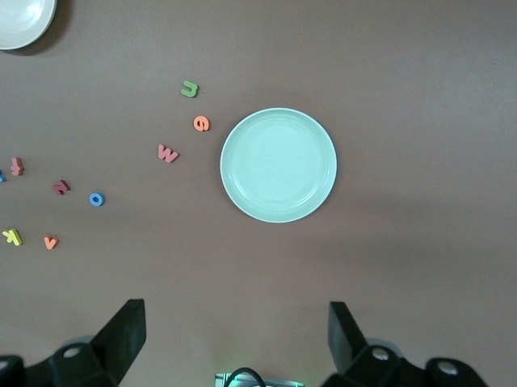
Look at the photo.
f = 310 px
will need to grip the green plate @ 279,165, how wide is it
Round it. Approximately 20 cm.
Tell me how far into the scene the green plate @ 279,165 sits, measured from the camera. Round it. It's about 55 cm away.
